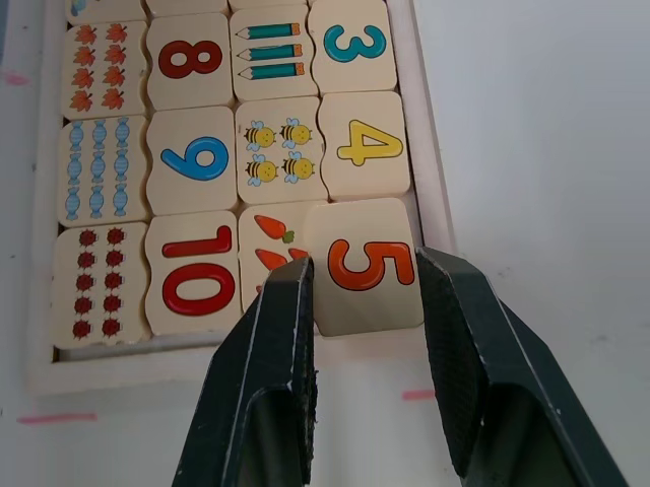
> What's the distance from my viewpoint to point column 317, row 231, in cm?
10.7 centimetres
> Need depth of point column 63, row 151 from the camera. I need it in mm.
128 millimetres
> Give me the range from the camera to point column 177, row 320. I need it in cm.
11.6 centimetres
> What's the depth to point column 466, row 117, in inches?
5.3 inches
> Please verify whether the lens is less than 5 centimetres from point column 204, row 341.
no
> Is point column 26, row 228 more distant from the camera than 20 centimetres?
no
